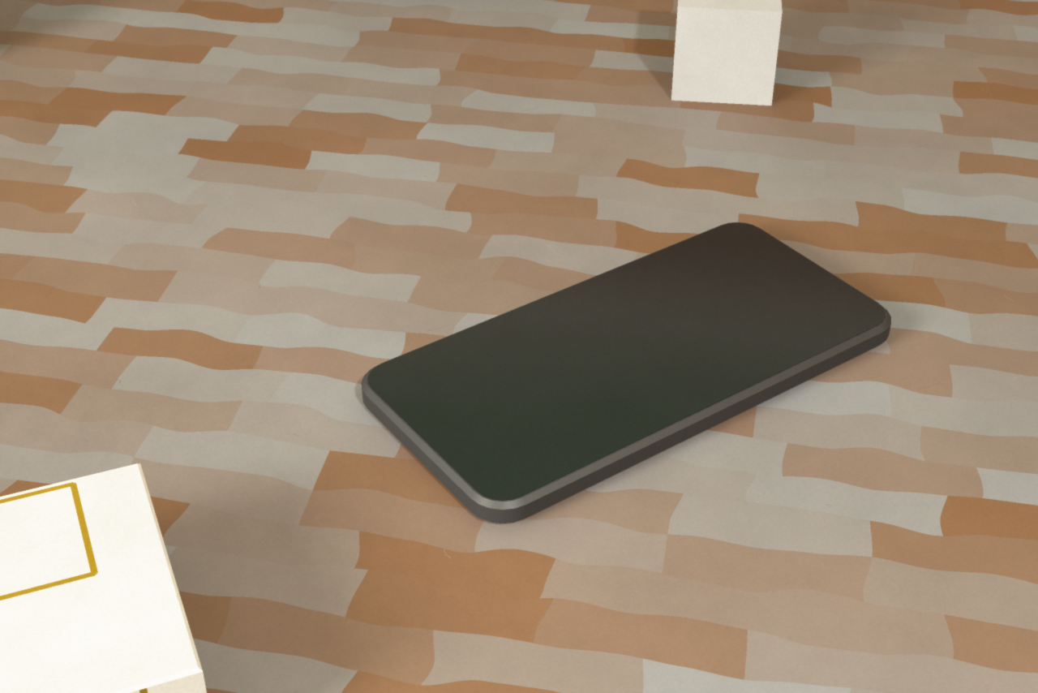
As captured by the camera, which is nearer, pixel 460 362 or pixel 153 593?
pixel 153 593

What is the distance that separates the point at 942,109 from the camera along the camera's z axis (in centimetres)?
60.1

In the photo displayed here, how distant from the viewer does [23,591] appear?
0.35m

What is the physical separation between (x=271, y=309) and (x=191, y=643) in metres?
0.17

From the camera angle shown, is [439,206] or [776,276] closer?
[776,276]

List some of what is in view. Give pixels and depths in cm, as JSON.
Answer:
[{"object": "block", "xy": [726, 51], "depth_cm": 59.2}]

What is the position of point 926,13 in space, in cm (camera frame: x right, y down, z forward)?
(18.5, -15.1, 67.7)

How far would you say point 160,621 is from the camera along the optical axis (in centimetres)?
33.8

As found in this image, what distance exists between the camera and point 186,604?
1.254ft

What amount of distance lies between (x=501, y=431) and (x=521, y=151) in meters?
0.18

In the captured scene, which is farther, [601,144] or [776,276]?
[601,144]

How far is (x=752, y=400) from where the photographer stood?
443mm

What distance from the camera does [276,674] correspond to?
1.192 ft

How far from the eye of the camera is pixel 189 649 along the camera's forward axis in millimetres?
331

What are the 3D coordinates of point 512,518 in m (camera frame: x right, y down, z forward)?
(-0.002, 0.046, 0.404)

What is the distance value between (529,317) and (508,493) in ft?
0.27

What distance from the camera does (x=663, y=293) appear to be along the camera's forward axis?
481 millimetres

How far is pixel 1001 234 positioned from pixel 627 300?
146 millimetres
